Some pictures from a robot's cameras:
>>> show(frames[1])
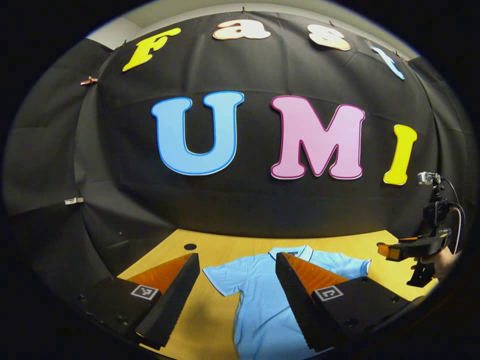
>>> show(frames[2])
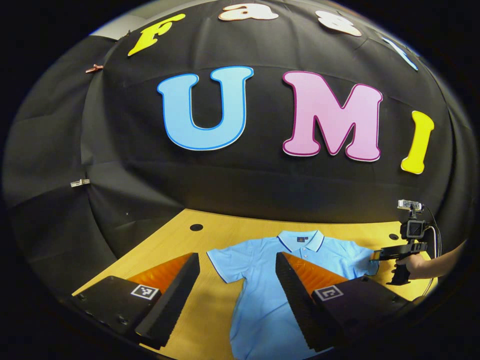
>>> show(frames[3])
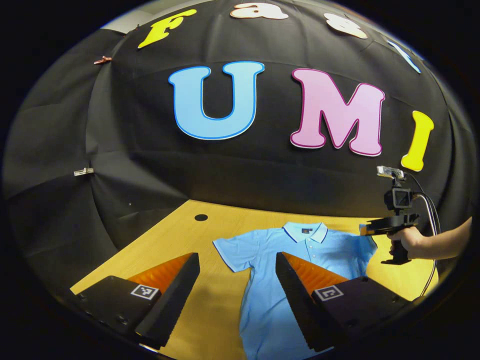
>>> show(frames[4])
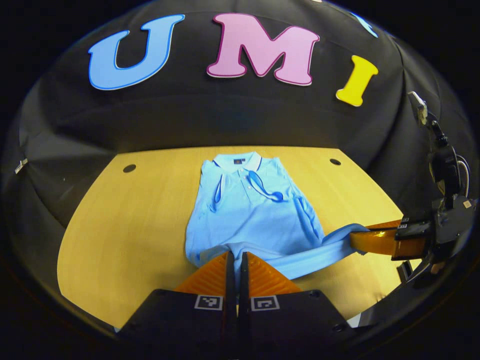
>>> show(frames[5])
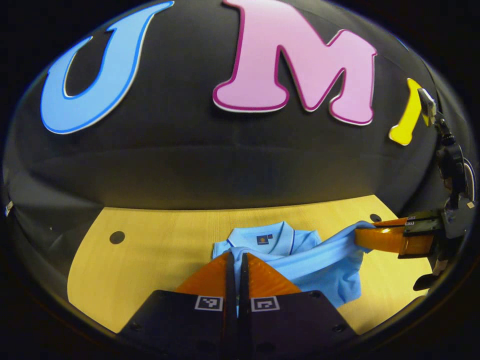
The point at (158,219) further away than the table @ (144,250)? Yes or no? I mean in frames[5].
yes
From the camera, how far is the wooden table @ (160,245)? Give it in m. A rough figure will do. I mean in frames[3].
0.41 m
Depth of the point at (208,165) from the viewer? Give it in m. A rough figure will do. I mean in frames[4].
0.52 m
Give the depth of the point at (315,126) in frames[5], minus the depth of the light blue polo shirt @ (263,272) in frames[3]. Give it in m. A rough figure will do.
-0.08 m
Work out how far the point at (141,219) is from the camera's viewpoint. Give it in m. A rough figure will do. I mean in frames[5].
0.41 m
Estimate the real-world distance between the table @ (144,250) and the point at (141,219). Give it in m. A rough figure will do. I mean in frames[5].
0.13 m
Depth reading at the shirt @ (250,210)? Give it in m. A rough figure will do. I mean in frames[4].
0.38 m
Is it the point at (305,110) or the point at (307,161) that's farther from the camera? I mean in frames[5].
the point at (307,161)
